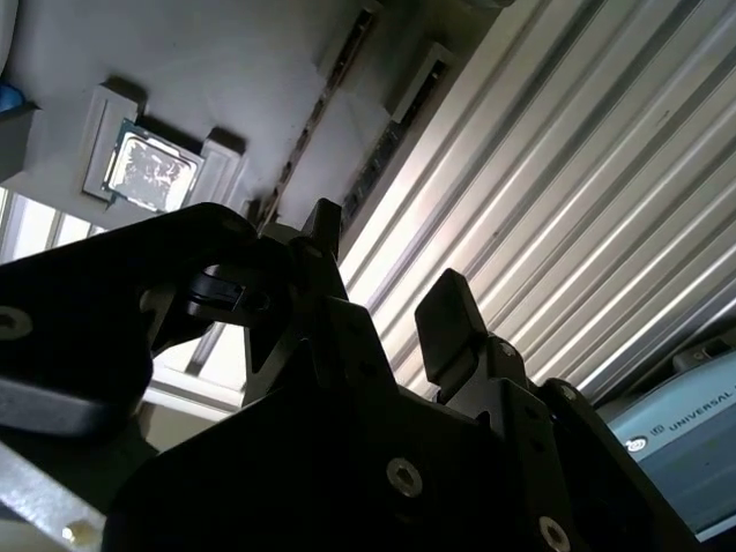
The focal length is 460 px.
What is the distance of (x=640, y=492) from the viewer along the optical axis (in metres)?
0.088

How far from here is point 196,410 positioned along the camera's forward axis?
0.319 metres

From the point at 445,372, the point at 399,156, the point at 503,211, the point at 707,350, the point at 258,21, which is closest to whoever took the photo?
the point at 445,372

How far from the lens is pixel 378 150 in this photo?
8.77 inches

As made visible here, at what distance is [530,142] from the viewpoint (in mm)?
237

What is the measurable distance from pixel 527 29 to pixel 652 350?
0.246 m

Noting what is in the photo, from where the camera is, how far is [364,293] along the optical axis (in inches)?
10.96

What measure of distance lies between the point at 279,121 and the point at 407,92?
6.2cm

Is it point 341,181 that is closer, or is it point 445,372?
point 445,372

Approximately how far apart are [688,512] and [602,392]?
15.7cm

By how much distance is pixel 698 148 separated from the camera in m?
0.248

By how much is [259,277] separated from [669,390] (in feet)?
1.012

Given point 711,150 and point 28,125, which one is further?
point 711,150

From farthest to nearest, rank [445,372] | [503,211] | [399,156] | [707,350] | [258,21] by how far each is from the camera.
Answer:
[707,350]
[503,211]
[399,156]
[258,21]
[445,372]

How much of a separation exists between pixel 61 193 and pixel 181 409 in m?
0.166

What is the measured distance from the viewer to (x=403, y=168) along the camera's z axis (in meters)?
0.238

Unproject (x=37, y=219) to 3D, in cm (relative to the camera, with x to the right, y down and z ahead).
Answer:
(-17.1, -2.9, 23.4)

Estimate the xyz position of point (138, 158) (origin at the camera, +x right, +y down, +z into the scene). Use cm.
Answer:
(-10.4, -5.3, 20.4)

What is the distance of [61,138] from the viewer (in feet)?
0.679

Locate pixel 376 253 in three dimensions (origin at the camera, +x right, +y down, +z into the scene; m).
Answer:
(0.005, -0.013, 0.264)

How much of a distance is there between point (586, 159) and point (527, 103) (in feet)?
0.161

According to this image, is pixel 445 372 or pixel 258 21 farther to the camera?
pixel 258 21

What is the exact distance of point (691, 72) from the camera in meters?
0.225
